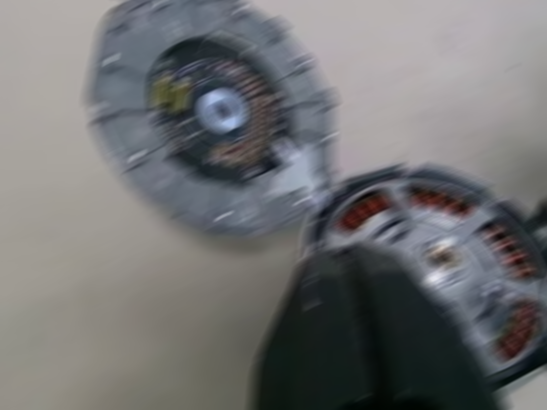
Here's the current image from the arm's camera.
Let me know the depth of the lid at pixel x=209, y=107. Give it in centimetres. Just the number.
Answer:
15.6
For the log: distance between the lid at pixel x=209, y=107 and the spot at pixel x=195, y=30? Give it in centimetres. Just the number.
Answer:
2.4
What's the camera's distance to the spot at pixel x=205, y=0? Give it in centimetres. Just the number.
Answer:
15.8
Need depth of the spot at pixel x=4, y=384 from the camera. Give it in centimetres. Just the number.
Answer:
14.7
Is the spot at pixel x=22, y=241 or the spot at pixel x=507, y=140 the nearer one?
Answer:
spot at pixel x=22, y=241
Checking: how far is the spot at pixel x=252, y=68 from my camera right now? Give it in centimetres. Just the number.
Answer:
16.5
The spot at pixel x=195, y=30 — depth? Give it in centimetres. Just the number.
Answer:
15.5
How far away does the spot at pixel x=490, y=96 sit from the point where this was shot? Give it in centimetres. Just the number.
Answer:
26.5
